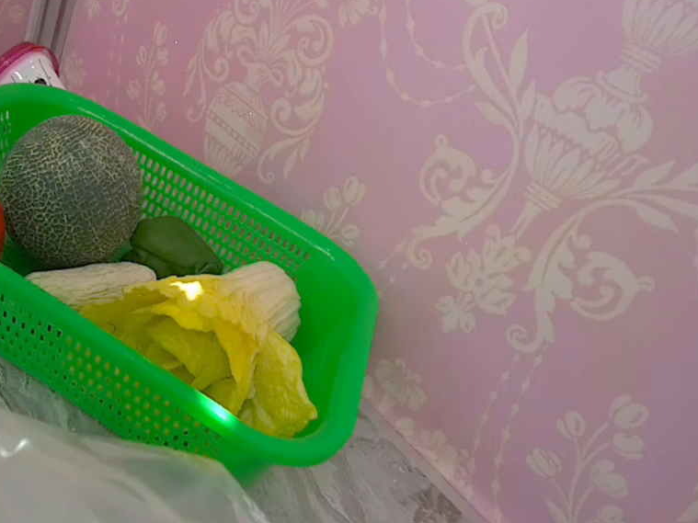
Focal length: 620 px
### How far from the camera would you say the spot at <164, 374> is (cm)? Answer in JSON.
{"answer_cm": 34.5}

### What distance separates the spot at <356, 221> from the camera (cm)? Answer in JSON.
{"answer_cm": 59.7}

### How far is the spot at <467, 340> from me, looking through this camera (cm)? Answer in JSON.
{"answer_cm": 56.6}

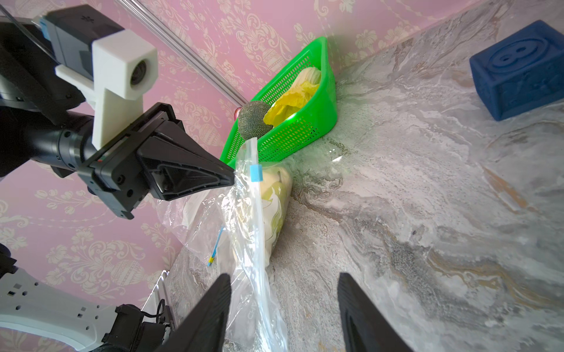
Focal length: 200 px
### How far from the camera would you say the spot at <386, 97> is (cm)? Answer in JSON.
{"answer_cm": 36.0}

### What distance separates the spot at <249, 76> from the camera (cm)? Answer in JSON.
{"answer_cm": 76.6}

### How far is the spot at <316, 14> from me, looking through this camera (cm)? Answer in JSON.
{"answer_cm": 46.6}

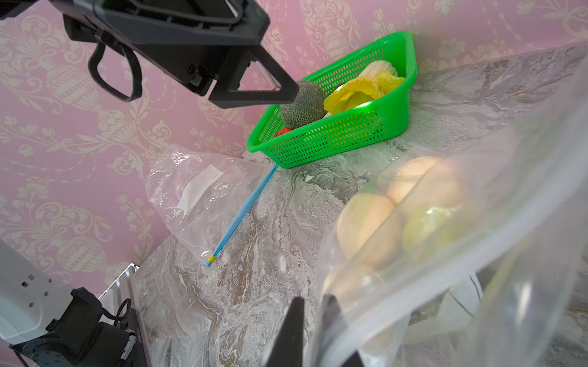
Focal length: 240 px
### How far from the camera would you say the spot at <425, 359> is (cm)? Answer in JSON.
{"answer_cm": 20.8}

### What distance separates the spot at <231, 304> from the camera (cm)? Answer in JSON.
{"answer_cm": 39.6}

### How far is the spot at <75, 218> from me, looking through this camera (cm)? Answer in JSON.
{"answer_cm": 64.4}

